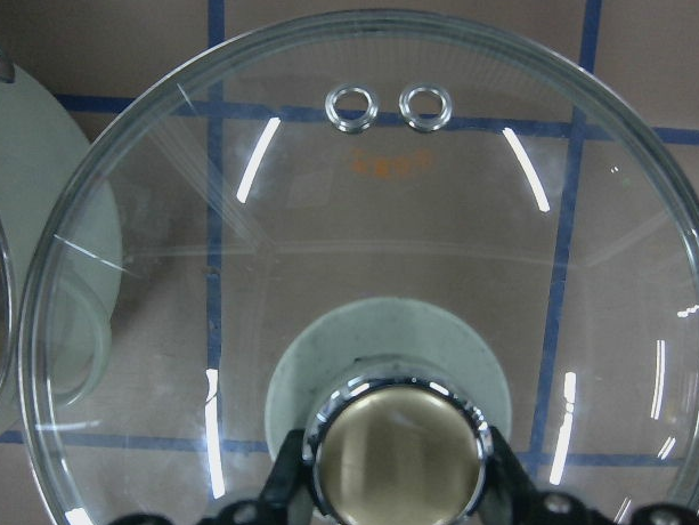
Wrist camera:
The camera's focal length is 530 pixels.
1. Quick one: depth of pixel (679, 37)?
(A) 198mm
(B) 334mm
B
2. Depth-wise, pixel (691, 253) or pixel (333, 502): which comes first?
(A) pixel (691, 253)
(B) pixel (333, 502)
B
3. Is pixel (342, 470) further away from the camera than pixel (685, 70)?
(A) No
(B) Yes
A
4. Please tell me the depth of pixel (352, 208) as seen from the camera.
(A) 909mm
(B) 355mm
(C) 568mm
(D) 1456mm
B
5. How far is pixel (286, 186) from me, looking through this camera?
(A) 621mm
(B) 350mm
B
6. Calculate the distance from pixel (286, 186) to pixel (333, 502).
(A) 361mm
(B) 250mm
B
